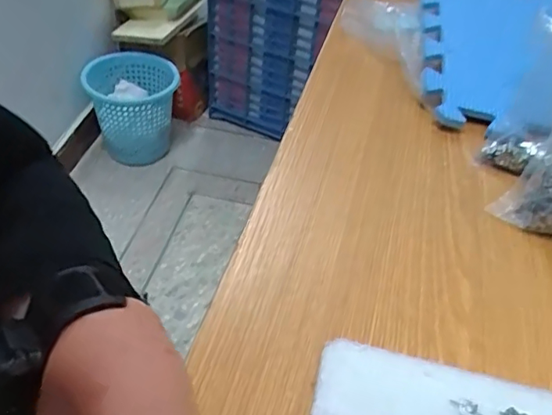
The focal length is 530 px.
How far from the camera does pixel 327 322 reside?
32.1 centimetres

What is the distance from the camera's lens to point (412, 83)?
1.814 feet

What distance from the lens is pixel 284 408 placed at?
278mm

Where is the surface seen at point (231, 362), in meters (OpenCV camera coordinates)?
(-0.025, 0.085, 0.294)

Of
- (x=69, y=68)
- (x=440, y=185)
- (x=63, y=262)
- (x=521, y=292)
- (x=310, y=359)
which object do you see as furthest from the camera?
(x=69, y=68)

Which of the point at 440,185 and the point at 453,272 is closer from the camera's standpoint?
the point at 453,272

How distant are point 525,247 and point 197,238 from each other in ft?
3.886

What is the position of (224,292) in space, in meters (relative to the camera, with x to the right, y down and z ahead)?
(-0.032, 0.052, 0.327)

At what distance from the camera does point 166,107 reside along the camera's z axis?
5.614ft

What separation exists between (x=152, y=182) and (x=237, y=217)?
13.26 inches

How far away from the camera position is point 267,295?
12.85 inches

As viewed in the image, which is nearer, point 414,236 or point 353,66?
point 414,236

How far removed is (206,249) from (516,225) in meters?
1.156

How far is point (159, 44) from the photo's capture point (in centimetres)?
172.6

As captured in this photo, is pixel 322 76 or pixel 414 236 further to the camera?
pixel 322 76

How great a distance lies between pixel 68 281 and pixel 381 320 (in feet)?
0.593

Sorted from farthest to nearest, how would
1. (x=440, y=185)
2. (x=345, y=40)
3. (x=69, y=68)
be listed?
(x=69, y=68) → (x=345, y=40) → (x=440, y=185)

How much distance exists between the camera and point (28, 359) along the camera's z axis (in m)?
0.226

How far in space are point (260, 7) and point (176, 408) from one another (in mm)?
1685

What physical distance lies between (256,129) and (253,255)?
63.99 inches

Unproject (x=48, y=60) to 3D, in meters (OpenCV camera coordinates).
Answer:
(-0.692, -0.447, 1.629)

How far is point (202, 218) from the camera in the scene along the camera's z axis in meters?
1.548

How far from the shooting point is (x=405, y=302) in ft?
1.089
